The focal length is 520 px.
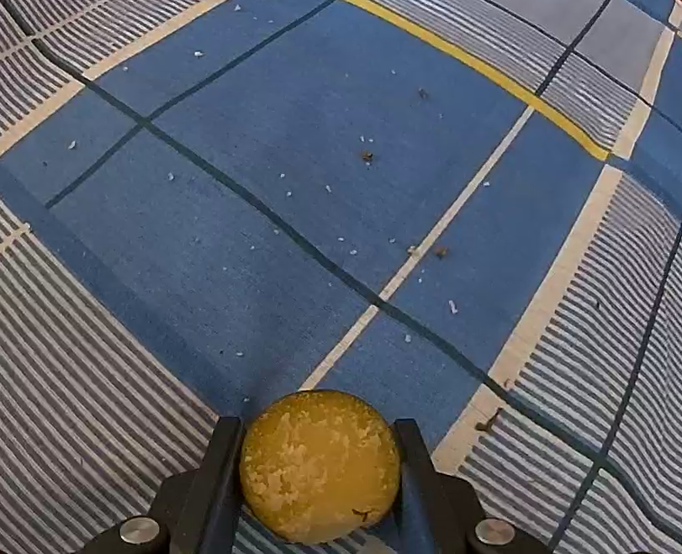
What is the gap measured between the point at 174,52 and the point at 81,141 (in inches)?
2.05

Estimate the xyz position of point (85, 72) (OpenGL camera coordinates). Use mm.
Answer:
(-95, 78, -167)

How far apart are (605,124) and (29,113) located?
0.224m

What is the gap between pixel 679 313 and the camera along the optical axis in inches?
6.10

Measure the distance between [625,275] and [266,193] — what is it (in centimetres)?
12.2

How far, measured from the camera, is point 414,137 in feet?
0.564

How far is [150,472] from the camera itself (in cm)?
11.3

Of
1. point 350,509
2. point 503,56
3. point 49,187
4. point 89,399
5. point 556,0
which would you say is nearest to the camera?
point 350,509

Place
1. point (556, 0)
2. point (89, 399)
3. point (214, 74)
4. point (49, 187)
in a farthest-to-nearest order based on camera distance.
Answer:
point (556, 0) > point (214, 74) > point (49, 187) > point (89, 399)

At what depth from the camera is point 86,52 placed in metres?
0.172

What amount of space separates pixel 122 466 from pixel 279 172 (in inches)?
3.82

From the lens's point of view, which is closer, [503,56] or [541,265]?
[541,265]

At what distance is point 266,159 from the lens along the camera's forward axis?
6.27 inches

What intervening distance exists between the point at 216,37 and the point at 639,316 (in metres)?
0.184

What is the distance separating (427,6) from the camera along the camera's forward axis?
0.206 m

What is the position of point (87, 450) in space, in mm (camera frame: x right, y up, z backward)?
(-63, -43, -112)

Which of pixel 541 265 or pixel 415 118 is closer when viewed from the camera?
pixel 541 265

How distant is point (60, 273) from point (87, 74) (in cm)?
8.5

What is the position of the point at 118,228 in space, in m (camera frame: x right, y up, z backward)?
(-0.065, 0.015, -0.141)

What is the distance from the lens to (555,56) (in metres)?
0.203

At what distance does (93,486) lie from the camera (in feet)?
0.355

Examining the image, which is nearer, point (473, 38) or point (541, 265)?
point (541, 265)

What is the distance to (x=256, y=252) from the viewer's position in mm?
144
